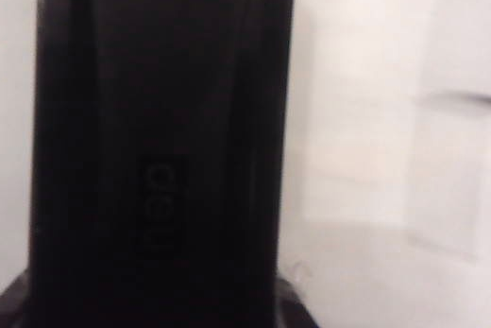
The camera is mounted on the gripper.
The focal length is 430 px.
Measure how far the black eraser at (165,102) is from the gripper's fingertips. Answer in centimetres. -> 4.1
